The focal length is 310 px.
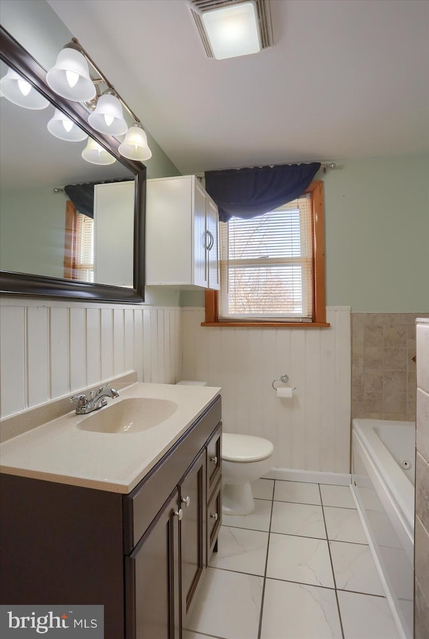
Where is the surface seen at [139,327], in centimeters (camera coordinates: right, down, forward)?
(-45, 5, 187)

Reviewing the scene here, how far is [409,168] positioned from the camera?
226cm

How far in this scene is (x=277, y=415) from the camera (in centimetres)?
245

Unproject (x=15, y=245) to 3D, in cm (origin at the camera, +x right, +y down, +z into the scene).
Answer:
(-66, -24, 102)

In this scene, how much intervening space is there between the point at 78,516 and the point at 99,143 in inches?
57.7

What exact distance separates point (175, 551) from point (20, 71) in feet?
5.44

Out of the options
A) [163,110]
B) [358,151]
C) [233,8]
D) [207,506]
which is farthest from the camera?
[358,151]

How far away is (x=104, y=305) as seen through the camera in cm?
152

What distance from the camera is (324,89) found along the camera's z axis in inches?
63.3

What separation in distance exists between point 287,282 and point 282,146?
38.1 inches

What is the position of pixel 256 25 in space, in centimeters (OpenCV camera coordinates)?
(16, -115, 121)

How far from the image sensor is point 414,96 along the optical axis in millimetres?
1658

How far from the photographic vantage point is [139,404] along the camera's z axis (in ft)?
4.80

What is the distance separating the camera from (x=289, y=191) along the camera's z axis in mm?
2346

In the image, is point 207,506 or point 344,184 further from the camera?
point 344,184

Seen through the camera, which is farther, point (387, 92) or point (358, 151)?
point (358, 151)

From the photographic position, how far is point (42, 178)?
114cm

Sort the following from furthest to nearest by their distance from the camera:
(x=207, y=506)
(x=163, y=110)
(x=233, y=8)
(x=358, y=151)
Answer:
1. (x=358, y=151)
2. (x=163, y=110)
3. (x=207, y=506)
4. (x=233, y=8)

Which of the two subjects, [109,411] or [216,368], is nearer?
[109,411]

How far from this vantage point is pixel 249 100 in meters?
1.69

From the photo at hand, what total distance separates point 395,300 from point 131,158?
6.61ft

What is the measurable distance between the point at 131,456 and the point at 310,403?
1819 millimetres

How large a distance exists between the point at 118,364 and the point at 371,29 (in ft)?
6.15
